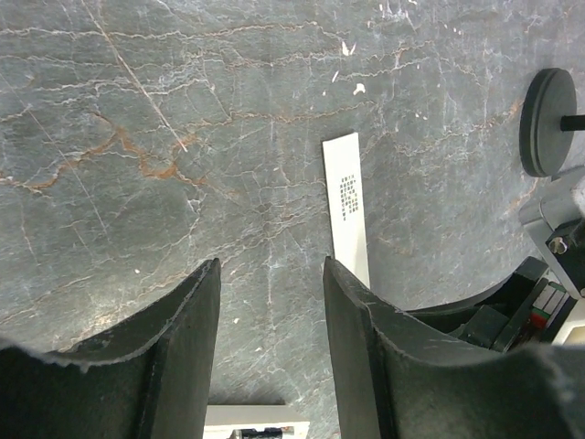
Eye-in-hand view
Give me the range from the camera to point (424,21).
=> 27.5 cm
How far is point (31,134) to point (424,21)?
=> 25.5 cm
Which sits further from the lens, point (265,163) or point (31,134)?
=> point (265,163)
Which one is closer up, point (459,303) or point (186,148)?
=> point (186,148)
